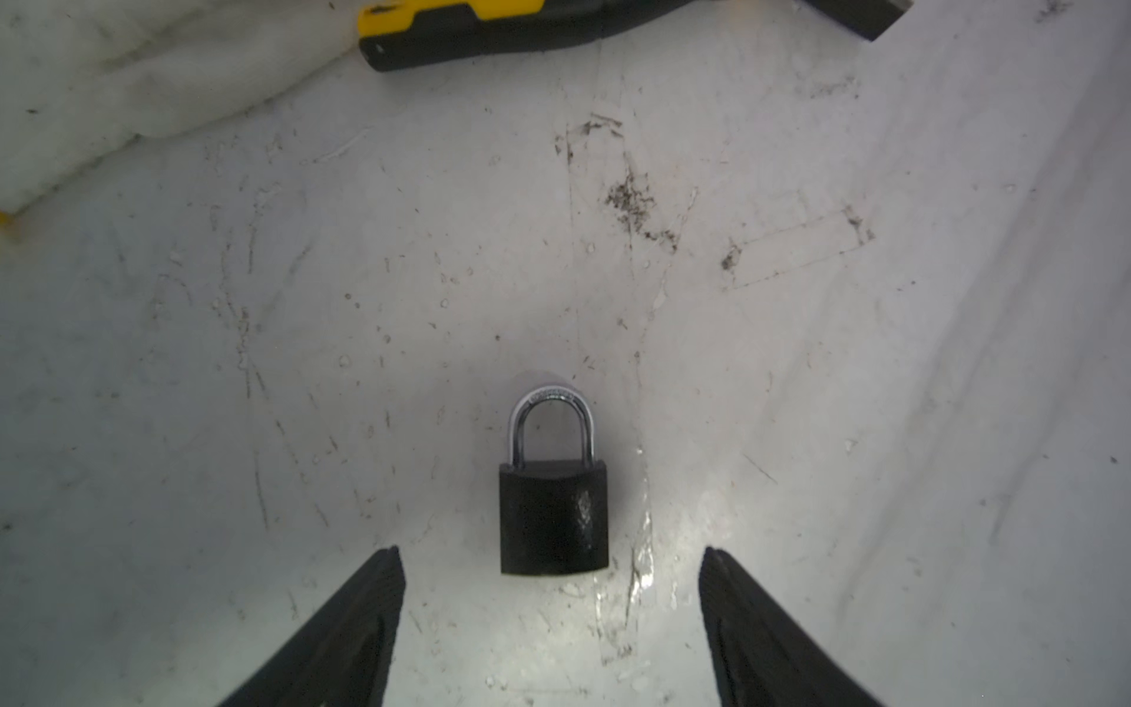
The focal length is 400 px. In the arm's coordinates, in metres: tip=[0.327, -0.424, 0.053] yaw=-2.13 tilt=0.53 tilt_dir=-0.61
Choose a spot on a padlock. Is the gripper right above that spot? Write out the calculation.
Padlock: at (554, 520)
Where the gripper would land: (550, 545)
Error right in the picture: about 0.001 m
Error up in the picture: about 0.006 m
Picture right, in the arm's axes = (cos(yaw), sin(yaw)) = (cos(-2.13), sin(-2.13)) = (-0.531, -0.848)
Picture up, in the arm's axes = (-sin(yaw), cos(yaw)) = (0.848, -0.531)
Move = error right * picture right + error up * picture up = 0.001 * (-0.531, -0.848) + 0.006 * (0.848, -0.531) = (0.005, -0.004) m
Goal = tip + move = (0.327, -0.424) + (0.005, -0.004) = (0.332, -0.428) m
Length of the move = sqrt(0.005^2 + (-0.004)^2) = 0.006 m
Lined up (within 0.02 m)? 0.006 < 0.02, so yes
